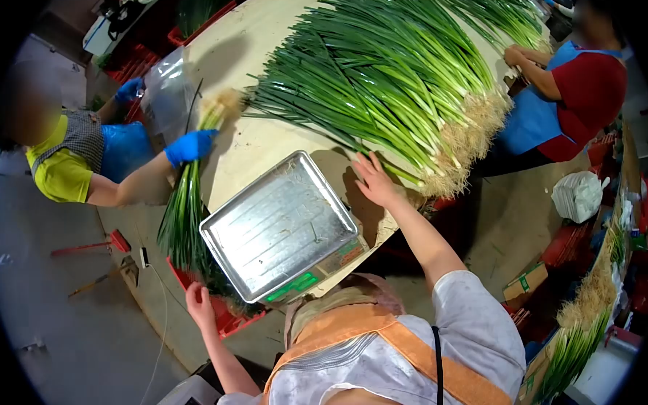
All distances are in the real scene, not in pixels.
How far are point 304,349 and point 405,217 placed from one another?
364 mm

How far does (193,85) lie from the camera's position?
71.4 cm

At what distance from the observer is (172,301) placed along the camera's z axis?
58.17 inches

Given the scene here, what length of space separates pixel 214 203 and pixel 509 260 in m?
1.981

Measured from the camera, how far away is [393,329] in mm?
242

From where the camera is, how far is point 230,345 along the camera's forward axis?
1.478 meters

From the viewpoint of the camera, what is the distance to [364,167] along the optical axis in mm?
605

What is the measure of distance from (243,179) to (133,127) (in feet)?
1.948

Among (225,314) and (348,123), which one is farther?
(225,314)

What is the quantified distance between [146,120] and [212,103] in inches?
20.15

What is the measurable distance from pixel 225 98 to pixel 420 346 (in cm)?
72.8

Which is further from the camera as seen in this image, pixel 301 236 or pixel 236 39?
pixel 236 39

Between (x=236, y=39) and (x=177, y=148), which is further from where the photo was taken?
(x=236, y=39)

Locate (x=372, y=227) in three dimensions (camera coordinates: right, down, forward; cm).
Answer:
(14.0, 7.1, 63.6)

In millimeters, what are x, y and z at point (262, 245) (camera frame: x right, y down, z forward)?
(-149, 104, 524)

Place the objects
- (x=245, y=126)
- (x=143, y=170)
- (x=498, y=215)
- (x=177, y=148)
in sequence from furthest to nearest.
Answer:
(x=498, y=215) → (x=245, y=126) → (x=177, y=148) → (x=143, y=170)

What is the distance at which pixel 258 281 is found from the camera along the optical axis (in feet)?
1.669

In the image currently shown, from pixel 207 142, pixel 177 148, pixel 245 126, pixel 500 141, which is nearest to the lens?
pixel 177 148

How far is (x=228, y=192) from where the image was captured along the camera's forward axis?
65.8cm

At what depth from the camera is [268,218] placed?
1.737 ft

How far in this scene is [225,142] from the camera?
26.64 inches

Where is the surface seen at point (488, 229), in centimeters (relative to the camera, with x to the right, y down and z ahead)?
(122.8, 19.7, 133.9)

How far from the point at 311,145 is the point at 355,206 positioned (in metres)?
0.221
